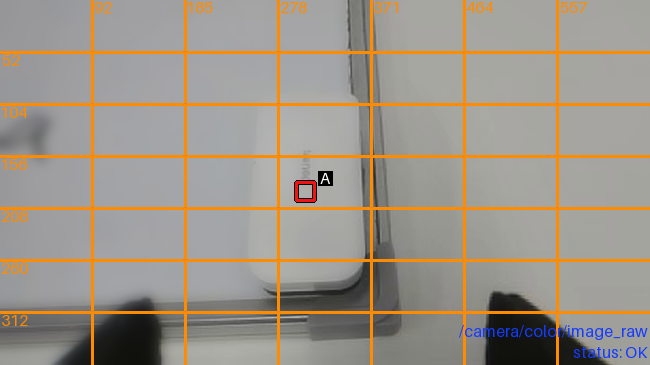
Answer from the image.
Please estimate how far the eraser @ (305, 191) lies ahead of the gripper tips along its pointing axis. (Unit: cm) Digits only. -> 25.6
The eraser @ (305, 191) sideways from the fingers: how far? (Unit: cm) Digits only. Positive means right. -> -0.3
